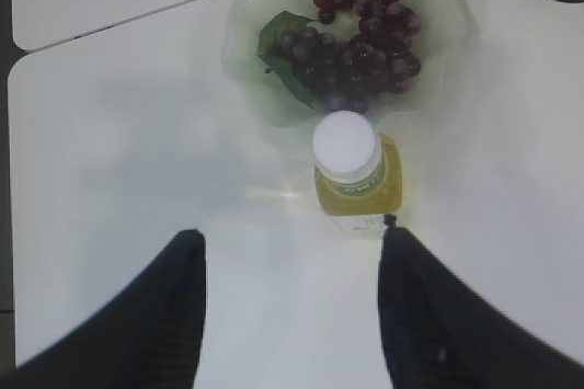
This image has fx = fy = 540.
sideways offset of the bottle @ (x=357, y=160) from fingertips = 4.0 cm right
